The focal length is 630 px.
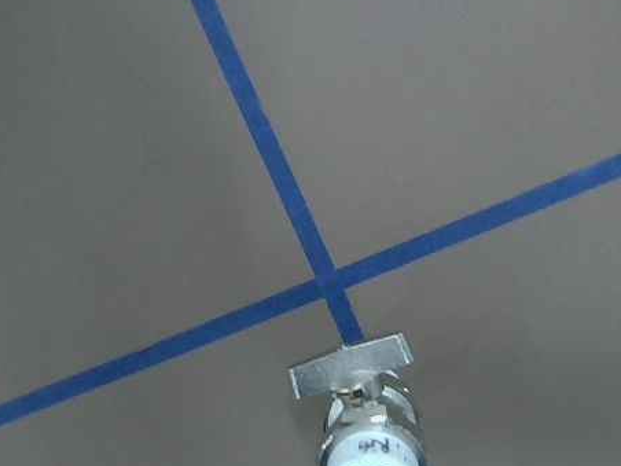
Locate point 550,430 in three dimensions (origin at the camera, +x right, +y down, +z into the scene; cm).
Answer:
(11.5, 9.5, 29.8)

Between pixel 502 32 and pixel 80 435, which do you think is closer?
pixel 502 32

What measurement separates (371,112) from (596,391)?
16.8cm

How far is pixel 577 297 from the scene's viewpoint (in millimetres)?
288

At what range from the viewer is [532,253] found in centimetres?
28.8

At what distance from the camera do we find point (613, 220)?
28.2 cm

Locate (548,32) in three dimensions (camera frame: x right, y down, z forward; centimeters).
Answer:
(10.5, -8.8, 27.5)

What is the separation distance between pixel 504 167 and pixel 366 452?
14.4 centimetres

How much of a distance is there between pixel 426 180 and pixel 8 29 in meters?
0.20

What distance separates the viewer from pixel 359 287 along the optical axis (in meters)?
0.30

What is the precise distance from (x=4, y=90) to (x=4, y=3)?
39mm

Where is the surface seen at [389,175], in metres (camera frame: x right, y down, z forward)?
(0.036, -0.026, 0.289)

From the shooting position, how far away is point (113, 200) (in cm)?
30.4

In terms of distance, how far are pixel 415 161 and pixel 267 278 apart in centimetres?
8.8

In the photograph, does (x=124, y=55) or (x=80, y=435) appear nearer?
(x=124, y=55)

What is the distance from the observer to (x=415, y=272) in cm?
29.4

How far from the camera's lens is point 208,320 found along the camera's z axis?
307 mm

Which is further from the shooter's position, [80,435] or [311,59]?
[80,435]

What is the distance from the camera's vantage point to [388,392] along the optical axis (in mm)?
262

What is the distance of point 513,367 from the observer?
0.970 feet

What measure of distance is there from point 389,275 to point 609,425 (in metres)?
0.13
